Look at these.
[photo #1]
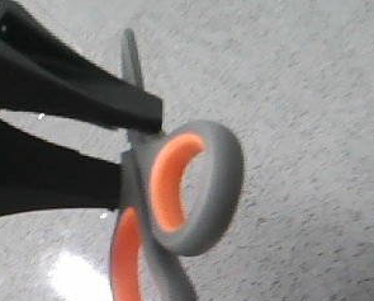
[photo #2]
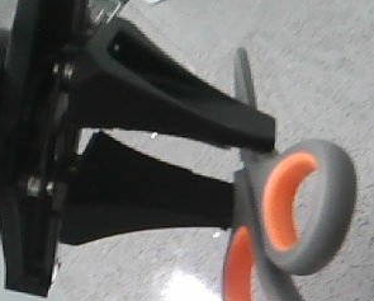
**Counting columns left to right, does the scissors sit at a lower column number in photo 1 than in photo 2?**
Yes.

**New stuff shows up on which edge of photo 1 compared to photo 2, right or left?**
Right.

